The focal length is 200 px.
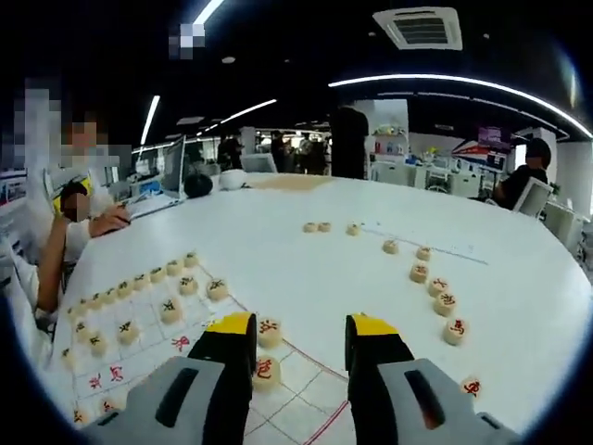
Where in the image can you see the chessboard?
(310,394)

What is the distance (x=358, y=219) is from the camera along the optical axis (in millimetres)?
427

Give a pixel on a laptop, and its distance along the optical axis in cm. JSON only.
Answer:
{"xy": [173, 165], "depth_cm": 70.2}

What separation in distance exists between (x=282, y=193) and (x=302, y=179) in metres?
0.353

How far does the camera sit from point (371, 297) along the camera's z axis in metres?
0.197

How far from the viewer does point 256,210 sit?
522 millimetres

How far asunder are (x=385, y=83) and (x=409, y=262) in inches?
207.20

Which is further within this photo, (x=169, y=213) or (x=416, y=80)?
(x=416, y=80)

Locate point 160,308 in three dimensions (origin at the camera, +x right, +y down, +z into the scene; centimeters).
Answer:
(-16.6, 10.0, 17.5)

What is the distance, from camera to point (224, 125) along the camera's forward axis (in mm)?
5089

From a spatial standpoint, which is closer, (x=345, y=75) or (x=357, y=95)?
(x=345, y=75)

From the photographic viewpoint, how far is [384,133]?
330.0 cm

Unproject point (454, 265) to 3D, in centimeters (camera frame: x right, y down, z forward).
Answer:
(23.6, 6.3, 22.5)

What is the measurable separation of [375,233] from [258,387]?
0.323 meters

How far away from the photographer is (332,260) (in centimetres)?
27.5

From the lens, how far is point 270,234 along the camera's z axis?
373 mm

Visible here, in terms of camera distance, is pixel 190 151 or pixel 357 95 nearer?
pixel 357 95

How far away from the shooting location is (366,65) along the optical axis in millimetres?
2573

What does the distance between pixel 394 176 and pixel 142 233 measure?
10.401ft
